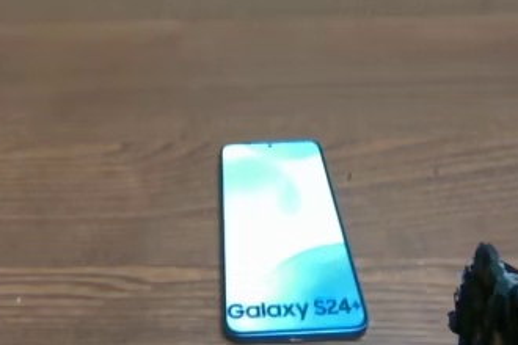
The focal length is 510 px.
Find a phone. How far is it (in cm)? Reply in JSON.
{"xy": [291, 240], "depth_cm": 30.5}
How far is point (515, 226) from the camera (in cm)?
31.9
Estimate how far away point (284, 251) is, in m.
0.30
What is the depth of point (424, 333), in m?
0.26
